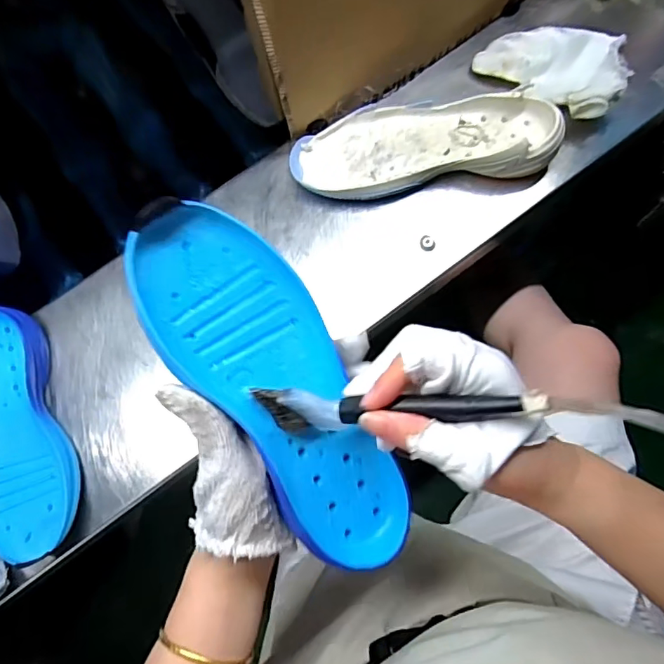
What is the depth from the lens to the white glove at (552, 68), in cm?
58.4
